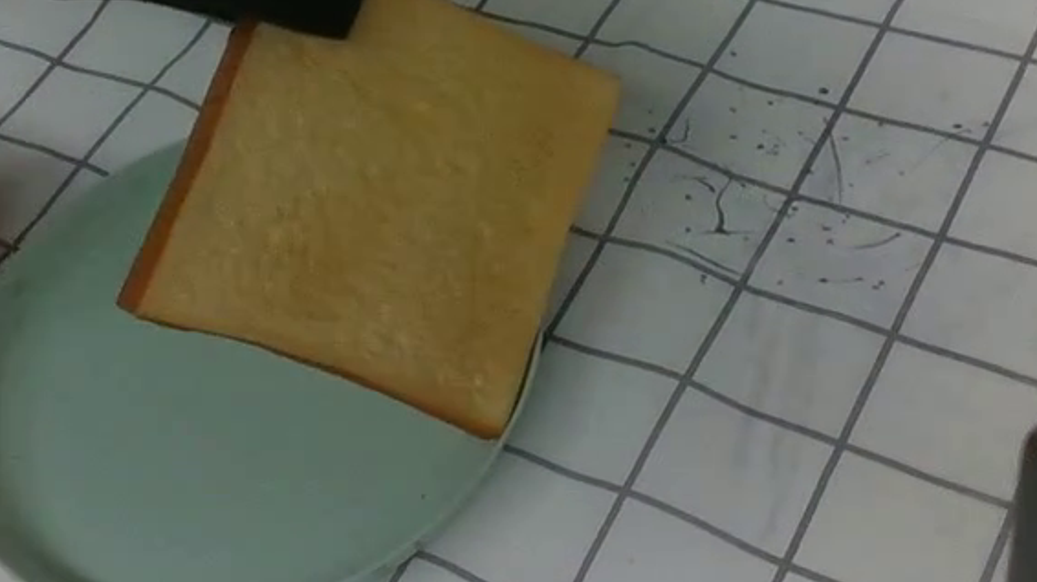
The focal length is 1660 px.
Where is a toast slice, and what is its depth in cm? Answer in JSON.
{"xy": [391, 152], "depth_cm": 46.1}
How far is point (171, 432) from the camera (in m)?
0.509
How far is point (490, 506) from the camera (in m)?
0.474
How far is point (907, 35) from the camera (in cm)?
56.6
